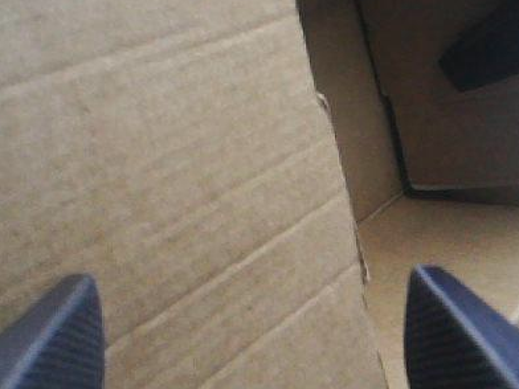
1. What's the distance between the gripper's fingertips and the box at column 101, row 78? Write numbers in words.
six centimetres
